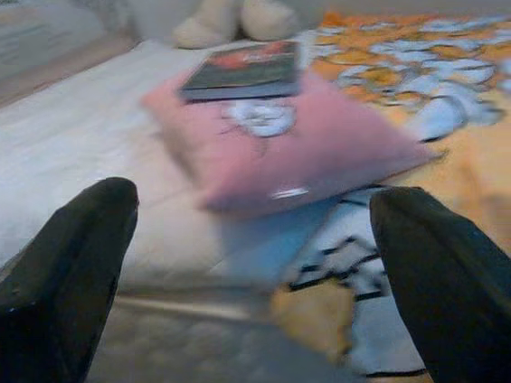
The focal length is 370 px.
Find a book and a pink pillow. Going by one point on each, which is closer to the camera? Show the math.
Book: at (254, 71), depth ≈ 46.7 cm
Pink pillow: at (274, 154), depth ≈ 36.2 cm
Comparison: 36.2 < 46.7
Answer: pink pillow
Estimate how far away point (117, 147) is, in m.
0.660
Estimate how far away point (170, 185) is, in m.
0.523
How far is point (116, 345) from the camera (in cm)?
50.4
